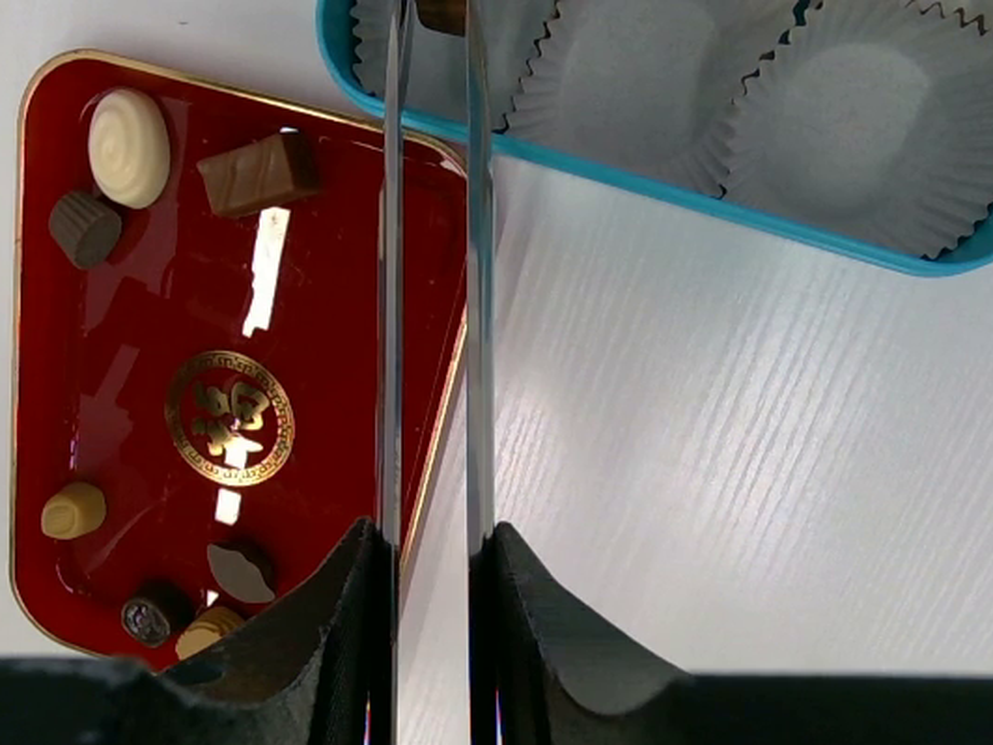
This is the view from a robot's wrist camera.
If the robot's rightward approach in the camera view was meant to end in line with the crimped paper cup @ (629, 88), which error did it make, stopped short or overshot? stopped short
With respect to the crimped paper cup, does a rightward slide of the gripper in the camera image move it toward it or away from it? toward it
